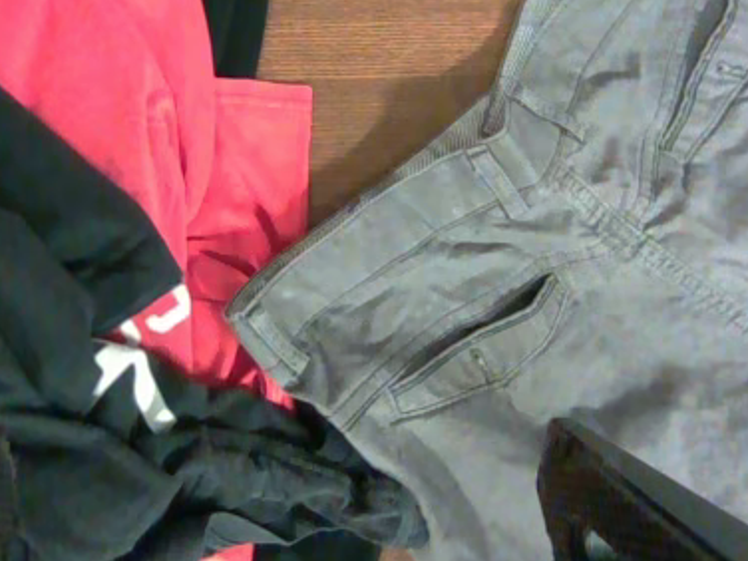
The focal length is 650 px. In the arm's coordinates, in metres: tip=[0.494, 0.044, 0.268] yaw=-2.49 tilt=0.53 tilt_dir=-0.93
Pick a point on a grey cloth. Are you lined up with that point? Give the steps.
Grey cloth: at (627, 265)
Where the gripper would land: (277, 327)
Error right in the image ≈ 0.205 m
Error up in the image ≈ 0.033 m
Image right, in the arm's axes = (cos(yaw), sin(yaw)) = (cos(-2.49), sin(-2.49)) = (-0.795, -0.606)
Image up, in the arm's axes = (-sin(yaw), cos(yaw)) = (0.606, -0.795)
Move = error right × image right + error up × image up = 0.205 × (-0.795, -0.606) + 0.033 × (0.606, -0.795) = (-0.143, -0.150) m
New position = tip + move = (0.494, 0.044) + (-0.143, -0.150) = (0.351, -0.106) m
Length of the move = √((-0.143)² + (-0.150)²) = 0.207 m
Lined up (within 0.02 m)? 0.207 ≥ 0.02, so no
